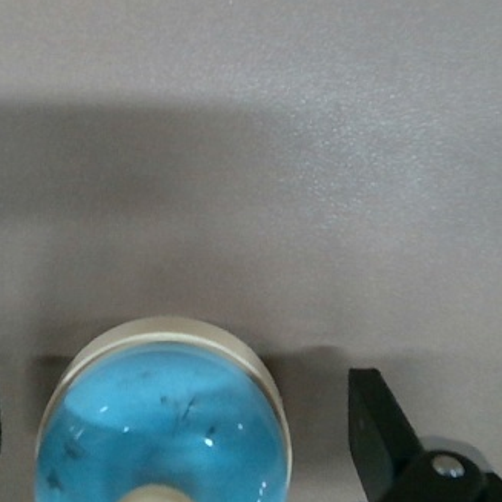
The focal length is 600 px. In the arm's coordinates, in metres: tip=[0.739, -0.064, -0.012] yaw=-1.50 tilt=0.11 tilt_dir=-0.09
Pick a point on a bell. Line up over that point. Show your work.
Bell: pixel (160, 433)
Where the gripper would land: (173, 381)
Error right in the picture ≈ -0.001 m
Error up in the picture ≈ 0.004 m
Picture right, in the arm's axes = (cos(yaw), sin(yaw)) = (cos(-1.50), sin(-1.50)) = (0.071, -0.997)
Picture up, in the arm's axes = (-sin(yaw), cos(yaw)) = (0.997, 0.071)
Move = error right * picture right + error up * picture up = -0.001 * (0.071, -0.997) + 0.004 * (0.997, 0.071) = (0.004, 0.001) m
Target = tip + move = (0.739, -0.064) + (0.004, 0.001) = (0.743, -0.063) m
Length of the move = sqrt(0.004^2 + 0.001^2) = 0.004 m
Lined up to begin with (within 0.02 m)? 0.004 < 0.02, so yes
